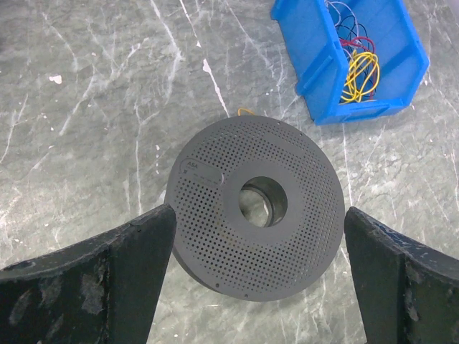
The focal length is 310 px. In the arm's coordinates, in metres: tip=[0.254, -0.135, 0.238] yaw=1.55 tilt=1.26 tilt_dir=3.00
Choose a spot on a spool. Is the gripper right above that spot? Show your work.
Spool: pixel (206, 216)
Where the gripper would land: (203, 246)
Offset right in the image ≈ -0.001 m
Offset up in the image ≈ 0.029 m
Image right, in the arm's axes = (cos(yaw), sin(yaw)) = (cos(1.55), sin(1.55)) = (0.021, 1.000)
Image up, in the arm's axes = (-sin(yaw), cos(yaw)) = (-1.000, 0.021)
Move = offset right · image right + offset up · image up = -0.001 · (0.021, 1.000) + 0.029 · (-1.000, 0.021) = (-0.029, 0.000) m
New position = tip + move = (0.254, -0.135) + (-0.029, 0.000) = (0.225, -0.135) m
Distance to move = √((-0.029)² + 0.000²) = 0.029 m
Lined up (within 0.02 m)? 0.029 ≥ 0.02, so no
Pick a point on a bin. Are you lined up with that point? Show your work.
Bin: pixel (313, 60)
Where the gripper would land: (203, 246)
Offset right in the image ≈ 0.120 m
Offset up in the image ≈ 0.244 m
Image right, in the arm's axes = (cos(yaw), sin(yaw)) = (cos(1.55), sin(1.55)) = (0.021, 1.000)
Image up, in the arm's axes = (-sin(yaw), cos(yaw)) = (-1.000, 0.021)
Move = offset right · image right + offset up · image up = 0.120 · (0.021, 1.000) + 0.244 · (-1.000, 0.021) = (-0.241, 0.125) m
New position = tip + move = (0.254, -0.135) + (-0.241, 0.125) = (0.013, -0.010) m
Distance to move = √((-0.241)² + 0.125²) = 0.271 m
Lined up (within 0.02 m)? 0.271 ≥ 0.02, so no
